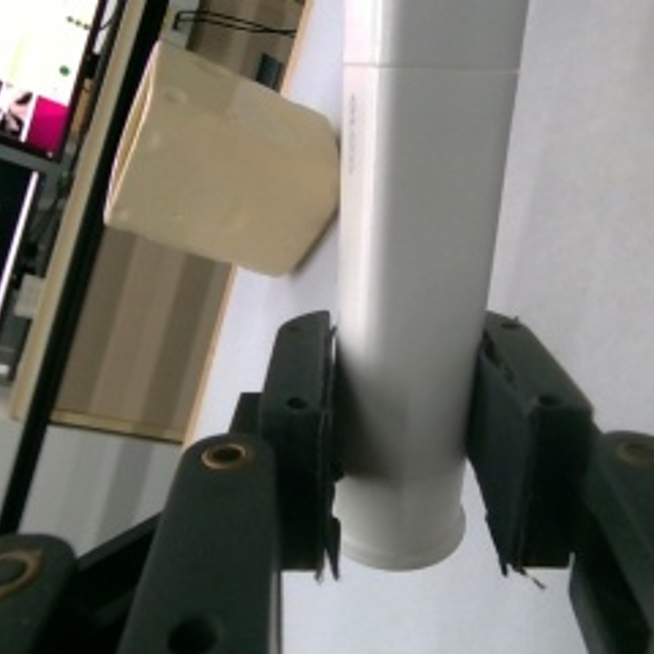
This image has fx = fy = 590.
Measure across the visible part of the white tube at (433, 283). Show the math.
Real size ≈ 2.1 cm
Edge pixels: (341, 278), (485, 286)
Apparent size = √((485 - 341)² + (286 - 278)²) = 144 px
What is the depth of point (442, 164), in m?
0.079
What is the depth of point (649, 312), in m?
0.146
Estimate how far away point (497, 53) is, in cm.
7.4
